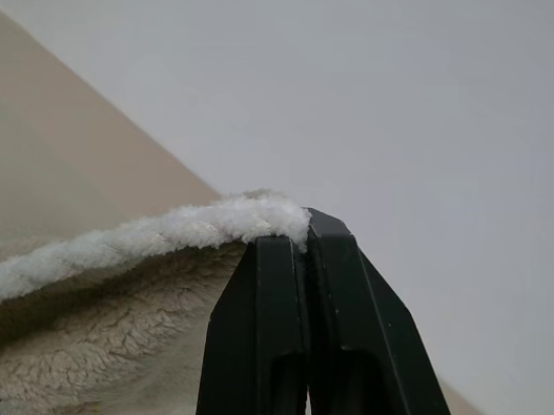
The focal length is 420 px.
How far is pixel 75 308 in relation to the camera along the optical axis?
89 mm

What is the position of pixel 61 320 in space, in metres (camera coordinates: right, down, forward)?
(-0.049, 0.026, 0.090)

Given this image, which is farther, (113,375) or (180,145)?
(180,145)

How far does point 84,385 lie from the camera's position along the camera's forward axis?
0.298 feet

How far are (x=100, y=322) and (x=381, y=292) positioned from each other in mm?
60

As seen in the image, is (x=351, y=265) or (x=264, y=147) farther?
(x=264, y=147)

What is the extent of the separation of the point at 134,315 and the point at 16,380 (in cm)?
3.3

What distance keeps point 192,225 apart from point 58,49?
2.438 feet

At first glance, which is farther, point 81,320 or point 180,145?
point 180,145

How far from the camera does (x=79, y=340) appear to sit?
91 millimetres

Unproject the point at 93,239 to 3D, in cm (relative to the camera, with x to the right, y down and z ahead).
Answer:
(-3.5, 0.6, 7.7)

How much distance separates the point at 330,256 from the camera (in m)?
0.074

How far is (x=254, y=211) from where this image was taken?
8.2 centimetres

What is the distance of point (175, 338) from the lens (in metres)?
0.090

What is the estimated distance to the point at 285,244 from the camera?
77 mm

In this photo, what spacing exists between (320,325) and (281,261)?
0.042 ft

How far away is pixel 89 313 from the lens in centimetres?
9.0

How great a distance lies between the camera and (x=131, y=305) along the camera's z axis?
0.088 metres

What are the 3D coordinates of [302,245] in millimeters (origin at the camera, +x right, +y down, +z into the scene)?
(5, 7, 82)

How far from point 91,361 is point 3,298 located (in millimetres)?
24

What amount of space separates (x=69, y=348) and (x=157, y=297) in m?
0.025
